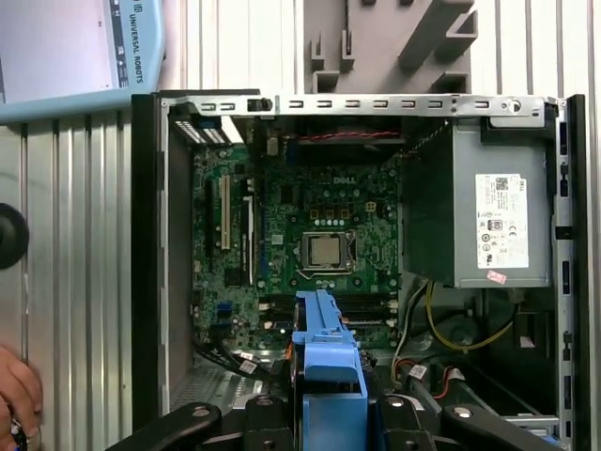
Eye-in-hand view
distance to point <284, 343> minus distance to point <538, 380>: 105 mm
distance to point <52, 69> minus distance to point <505, 180>: 126 mm
depth to point <425, 85>: 455 mm
line length point <505, 180> to point <425, 85>: 205 mm
point <31, 197> / point <207, 319> distance: 268 mm
estimated 3D distance, point <284, 343> to point <52, 69>: 421 mm
sensor-to-point <31, 197> distance: 456 mm
point <207, 319> distance from viewpoint: 437 mm
